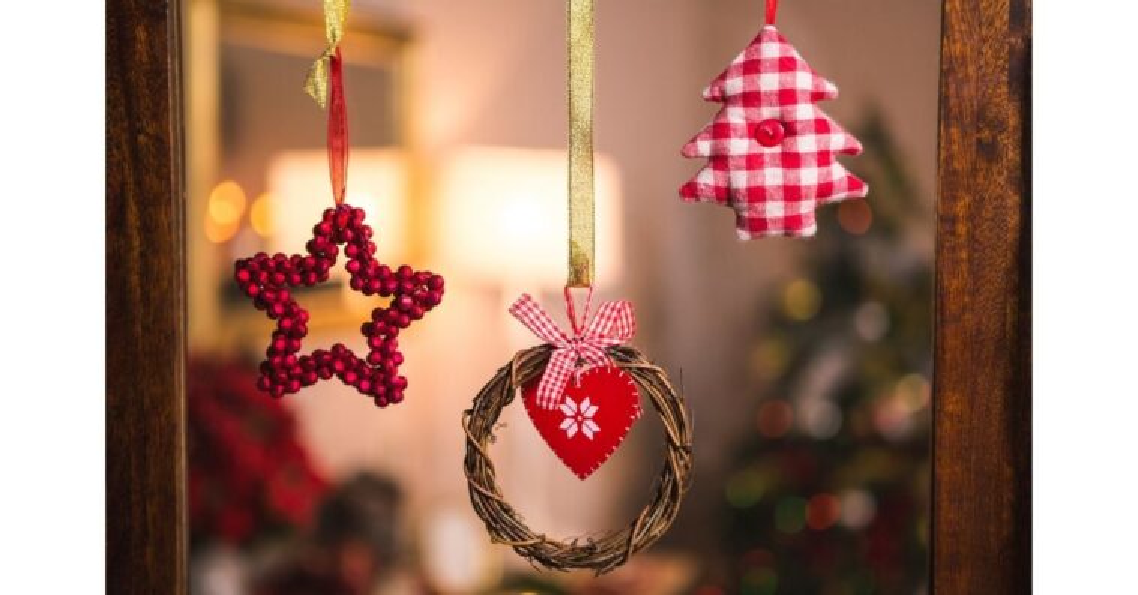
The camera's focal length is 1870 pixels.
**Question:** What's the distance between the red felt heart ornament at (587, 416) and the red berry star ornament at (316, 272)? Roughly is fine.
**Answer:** 14 cm.

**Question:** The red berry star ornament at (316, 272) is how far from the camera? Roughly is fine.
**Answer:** 85 cm.

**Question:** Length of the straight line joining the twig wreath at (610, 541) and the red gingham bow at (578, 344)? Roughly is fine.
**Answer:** 9 cm.

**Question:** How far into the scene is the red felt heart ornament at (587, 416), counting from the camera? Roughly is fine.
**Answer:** 84 cm.

